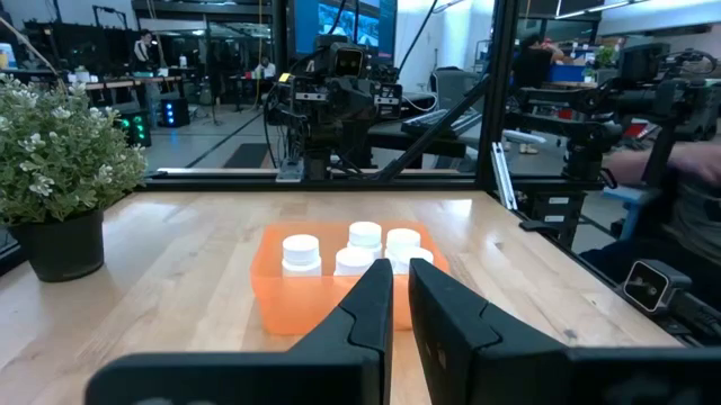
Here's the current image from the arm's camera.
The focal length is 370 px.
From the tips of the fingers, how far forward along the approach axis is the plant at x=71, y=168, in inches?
9.6 inches
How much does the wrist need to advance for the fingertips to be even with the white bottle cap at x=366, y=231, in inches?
10.4 inches
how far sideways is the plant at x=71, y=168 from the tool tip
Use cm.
29.4 centimetres left
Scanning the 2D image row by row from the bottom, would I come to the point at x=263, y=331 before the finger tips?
yes
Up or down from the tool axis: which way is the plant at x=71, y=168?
down
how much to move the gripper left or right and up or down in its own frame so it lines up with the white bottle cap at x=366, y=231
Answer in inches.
0.3 inches left, then 4.1 inches down
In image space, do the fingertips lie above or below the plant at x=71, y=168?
below
